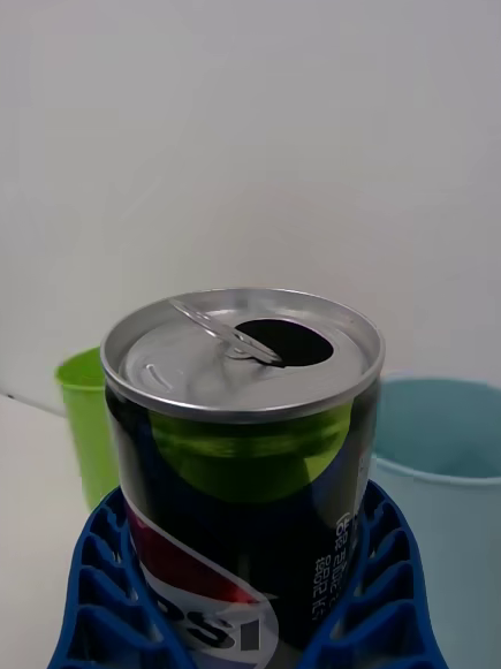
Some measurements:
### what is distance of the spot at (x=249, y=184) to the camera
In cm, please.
Estimated at 51.4 cm.

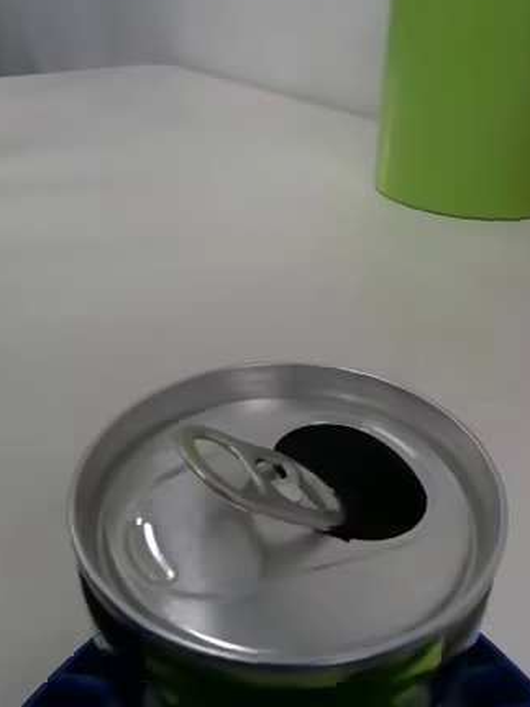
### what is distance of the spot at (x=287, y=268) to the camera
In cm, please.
Estimated at 39.0 cm.

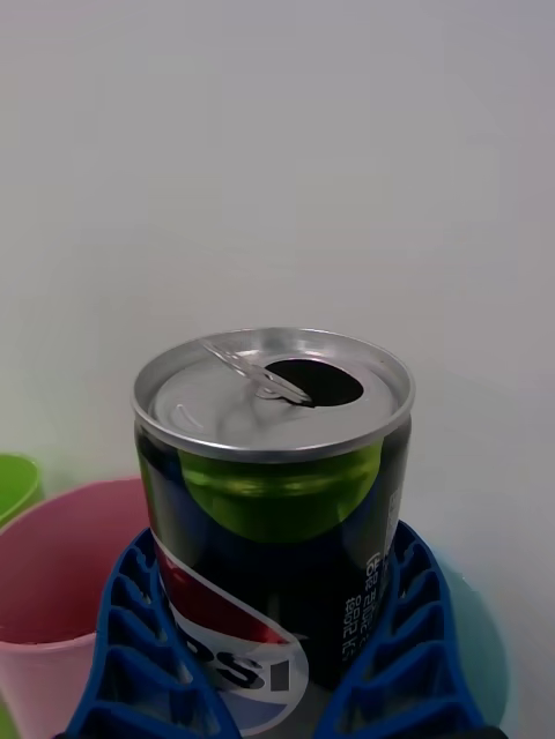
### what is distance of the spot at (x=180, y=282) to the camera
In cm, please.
Estimated at 34.1 cm.

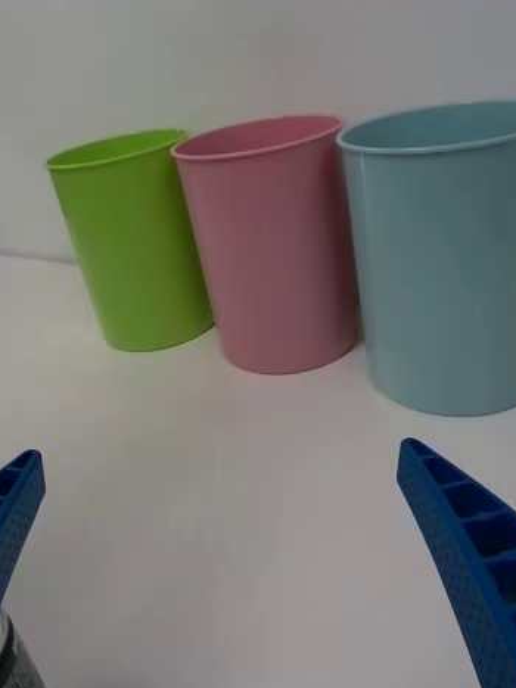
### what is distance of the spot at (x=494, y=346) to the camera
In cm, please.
Estimated at 45.4 cm.

